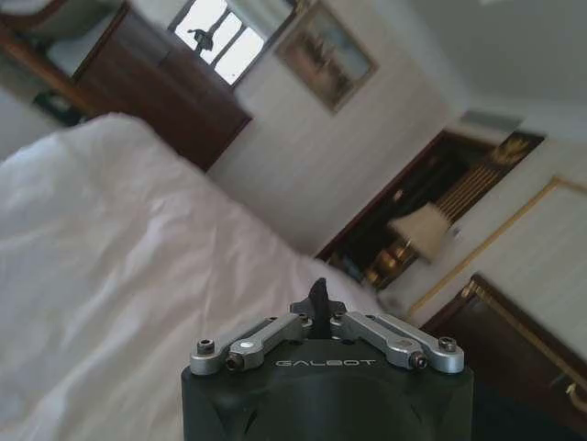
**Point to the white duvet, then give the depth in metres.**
(91, 266), 0.6 m

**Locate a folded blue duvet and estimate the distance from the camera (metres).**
Not in view.

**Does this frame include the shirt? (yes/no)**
No.

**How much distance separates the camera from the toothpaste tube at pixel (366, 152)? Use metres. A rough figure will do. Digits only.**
Not in view.

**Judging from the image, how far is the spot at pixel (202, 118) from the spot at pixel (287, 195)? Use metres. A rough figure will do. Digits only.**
1.2

